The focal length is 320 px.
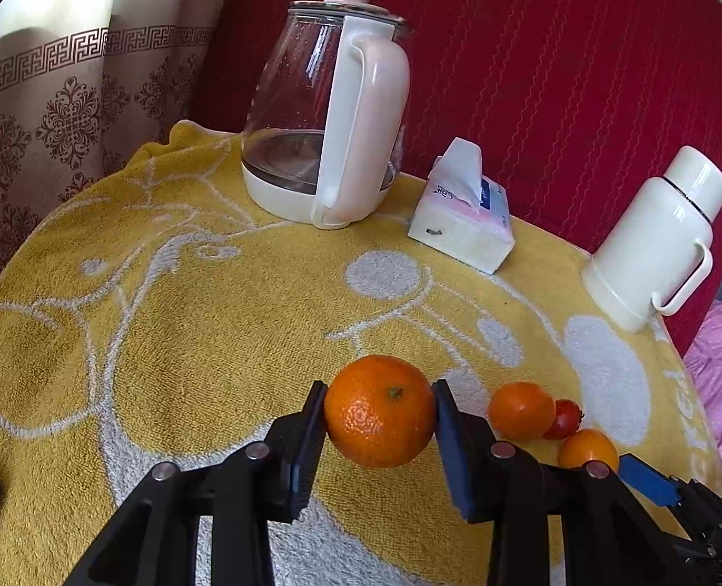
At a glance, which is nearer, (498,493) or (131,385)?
(498,493)

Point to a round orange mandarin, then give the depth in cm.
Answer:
(378,411), 9.5 cm

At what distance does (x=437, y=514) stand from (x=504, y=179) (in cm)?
68.9

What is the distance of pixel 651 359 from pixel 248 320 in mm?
433

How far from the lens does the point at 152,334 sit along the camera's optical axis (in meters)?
0.151

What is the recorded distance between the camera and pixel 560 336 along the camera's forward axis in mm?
250

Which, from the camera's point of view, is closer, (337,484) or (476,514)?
(476,514)

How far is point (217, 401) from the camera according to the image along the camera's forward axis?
0.143 meters

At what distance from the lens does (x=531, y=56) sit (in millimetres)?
504

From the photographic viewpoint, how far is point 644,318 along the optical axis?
288 mm

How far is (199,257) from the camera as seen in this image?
0.653 feet

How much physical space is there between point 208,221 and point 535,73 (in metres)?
0.723

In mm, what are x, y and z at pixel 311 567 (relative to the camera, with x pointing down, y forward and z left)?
(115, 99, 23)

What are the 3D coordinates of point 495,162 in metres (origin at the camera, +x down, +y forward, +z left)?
(-0.290, 0.628, -0.290)

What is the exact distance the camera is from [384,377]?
0.101 metres

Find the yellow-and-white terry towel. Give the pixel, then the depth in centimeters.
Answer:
[172, 327], 15.9 centimeters

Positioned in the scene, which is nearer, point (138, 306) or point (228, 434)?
point (228, 434)

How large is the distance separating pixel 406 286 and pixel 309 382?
11.0 cm

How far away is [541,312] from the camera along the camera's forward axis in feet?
0.878
